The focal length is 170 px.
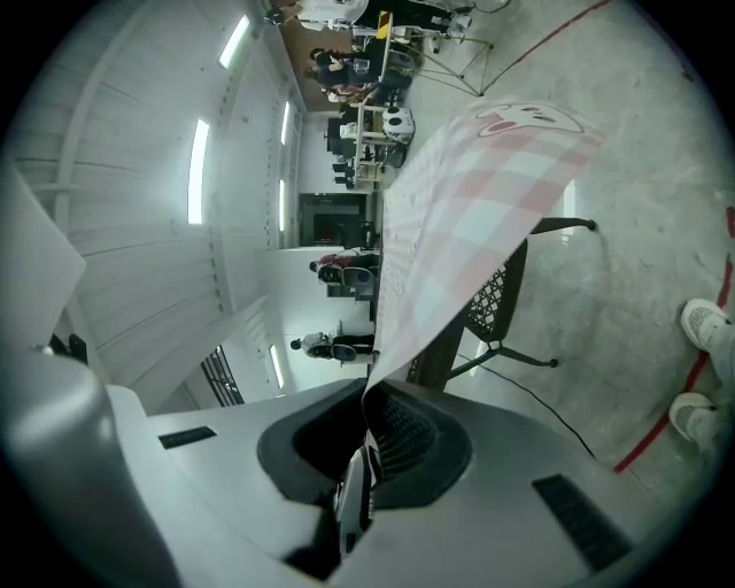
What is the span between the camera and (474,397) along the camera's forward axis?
3.645 ft

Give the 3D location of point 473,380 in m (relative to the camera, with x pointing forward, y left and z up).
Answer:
(1.172, -0.833, -0.681)

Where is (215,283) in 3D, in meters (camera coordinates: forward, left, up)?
(1.748, 1.913, 0.149)

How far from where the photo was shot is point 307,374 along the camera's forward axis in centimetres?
417.2

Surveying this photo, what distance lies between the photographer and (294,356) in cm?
370.4

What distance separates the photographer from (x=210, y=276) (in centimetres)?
166.6

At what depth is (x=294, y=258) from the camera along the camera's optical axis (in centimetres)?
334.4

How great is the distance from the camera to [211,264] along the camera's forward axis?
165.5 cm

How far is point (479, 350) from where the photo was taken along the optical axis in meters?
1.223

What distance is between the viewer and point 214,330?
1732mm

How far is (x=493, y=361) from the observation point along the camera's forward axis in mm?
999

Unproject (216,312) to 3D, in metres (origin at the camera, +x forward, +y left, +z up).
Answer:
(1.805, 1.958, -0.232)
